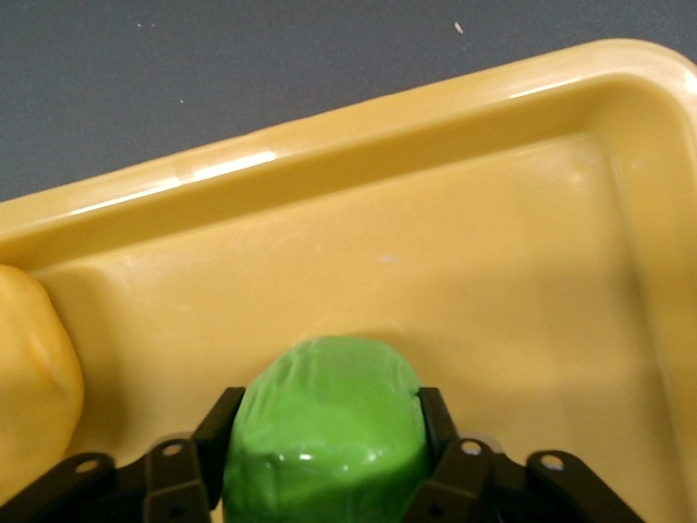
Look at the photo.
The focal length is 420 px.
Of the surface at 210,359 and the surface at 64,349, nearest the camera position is the surface at 64,349.
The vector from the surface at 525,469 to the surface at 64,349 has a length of 158 millimetres.
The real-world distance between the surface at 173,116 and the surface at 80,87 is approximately 47 millimetres.
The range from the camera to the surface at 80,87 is 191 millimetres.
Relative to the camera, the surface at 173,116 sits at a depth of 188 millimetres.
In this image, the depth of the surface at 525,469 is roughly 108 millimetres.
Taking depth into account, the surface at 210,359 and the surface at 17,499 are 96 millimetres apart.
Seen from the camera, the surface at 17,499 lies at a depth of 93 millimetres.
